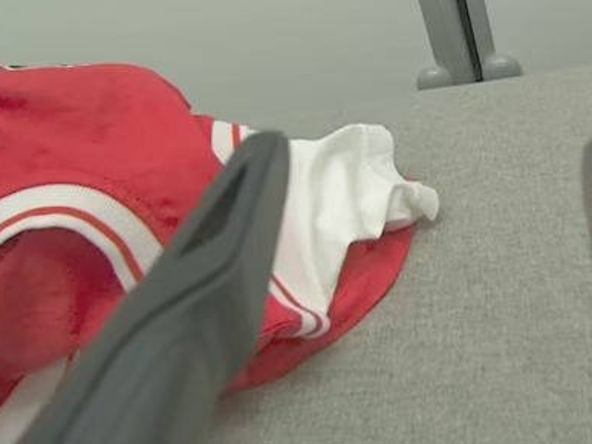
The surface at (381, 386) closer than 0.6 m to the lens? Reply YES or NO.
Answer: YES
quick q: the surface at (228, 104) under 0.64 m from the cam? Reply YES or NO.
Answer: NO
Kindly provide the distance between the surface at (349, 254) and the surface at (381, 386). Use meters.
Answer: The vector from the surface at (349, 254) to the surface at (381, 386) has a length of 0.067 m.
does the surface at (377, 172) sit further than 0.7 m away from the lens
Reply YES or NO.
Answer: NO
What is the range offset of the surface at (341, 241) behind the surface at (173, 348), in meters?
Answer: Measured from the camera, the surface at (341, 241) sits behind the surface at (173, 348) by 0.225 m.
